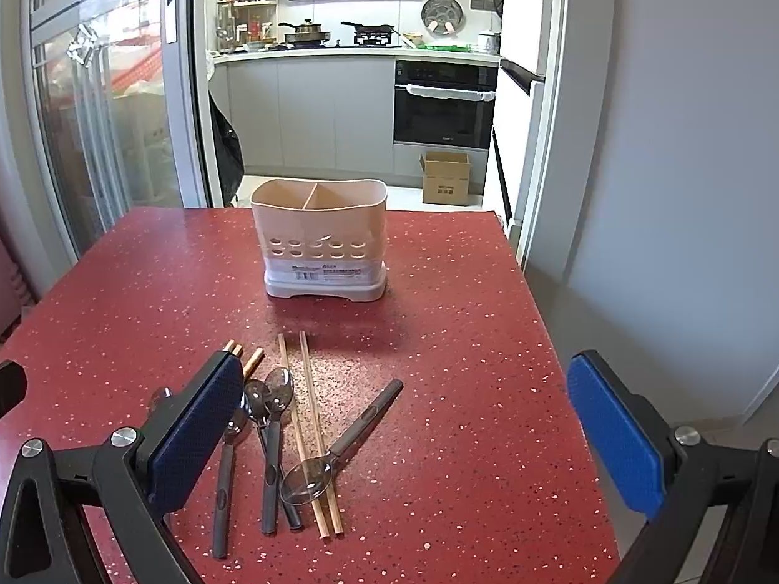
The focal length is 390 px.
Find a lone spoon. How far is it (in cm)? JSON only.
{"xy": [346, 440], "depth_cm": 30.3}
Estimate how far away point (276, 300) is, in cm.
47.0
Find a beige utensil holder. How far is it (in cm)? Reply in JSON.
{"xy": [319, 244], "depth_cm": 43.3}
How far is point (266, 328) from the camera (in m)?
0.424
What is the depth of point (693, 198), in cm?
48.5
